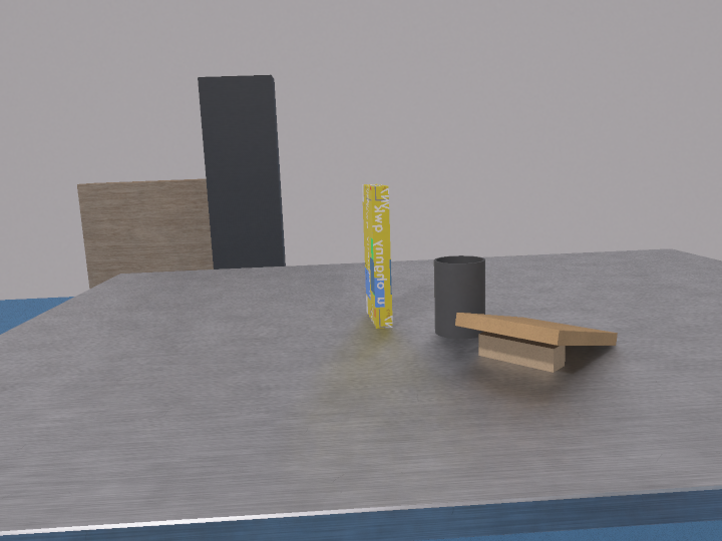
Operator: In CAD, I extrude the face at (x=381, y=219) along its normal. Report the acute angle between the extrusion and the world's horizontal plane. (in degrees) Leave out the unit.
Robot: 0
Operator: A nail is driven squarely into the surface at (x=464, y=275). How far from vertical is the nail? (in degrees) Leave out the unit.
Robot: 90
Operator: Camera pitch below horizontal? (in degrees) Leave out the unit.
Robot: 10
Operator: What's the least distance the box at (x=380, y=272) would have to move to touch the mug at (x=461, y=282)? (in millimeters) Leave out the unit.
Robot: 69
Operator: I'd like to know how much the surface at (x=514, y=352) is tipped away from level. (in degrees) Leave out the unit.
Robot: 90
